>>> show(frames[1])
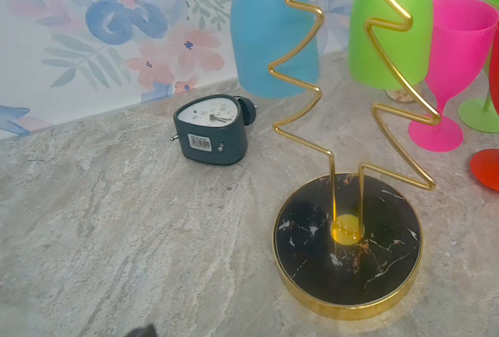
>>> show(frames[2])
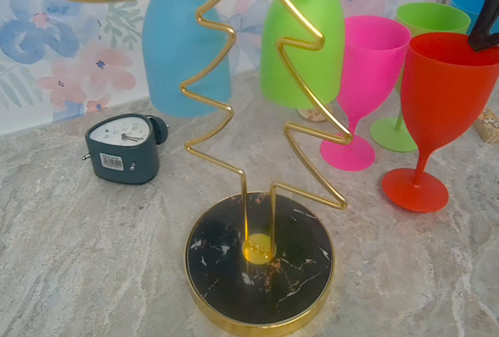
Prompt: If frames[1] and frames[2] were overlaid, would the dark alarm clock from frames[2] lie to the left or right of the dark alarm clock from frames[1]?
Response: Left

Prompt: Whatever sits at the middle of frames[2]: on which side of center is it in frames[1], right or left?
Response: Right

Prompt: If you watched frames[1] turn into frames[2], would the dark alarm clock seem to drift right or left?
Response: Left

